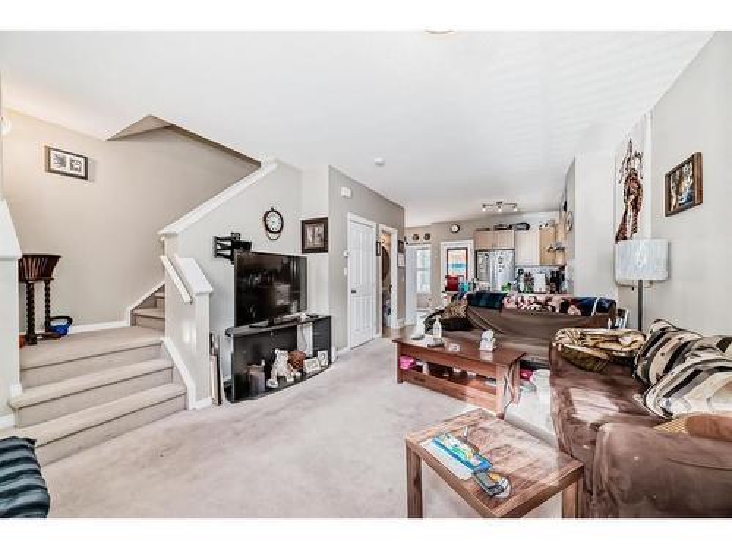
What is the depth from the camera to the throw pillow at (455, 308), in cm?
402.0
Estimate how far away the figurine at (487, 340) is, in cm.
265.8
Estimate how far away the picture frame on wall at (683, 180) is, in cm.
189.8
